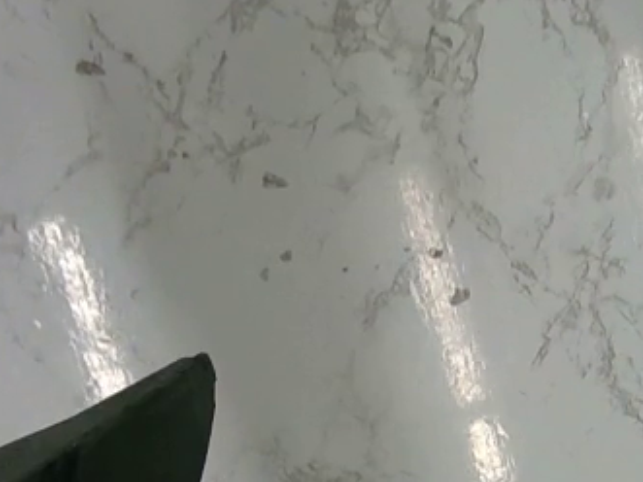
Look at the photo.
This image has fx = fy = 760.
1. How much distance separates the camera from the spot at pixel <484, 284>?
366 millimetres
2. Between the spot at pixel <86, 432> and the spot at pixel <634, 105>, which is nearer the lens?
the spot at pixel <86, 432>
3. How far is it from the spot at pixel <544, 284> over to the spot at pixel <634, 105>?
103 millimetres
4. How long would a straight line from the spot at pixel <484, 284> to the spot at pixel <568, 323> be?
52 millimetres
5. Could you work out the distance between the spot at pixel <86, 432> and the spot at pixel <90, 253>?
236 millimetres
6. How far back from the lens is the spot at pixel <90, 253>?
331 millimetres
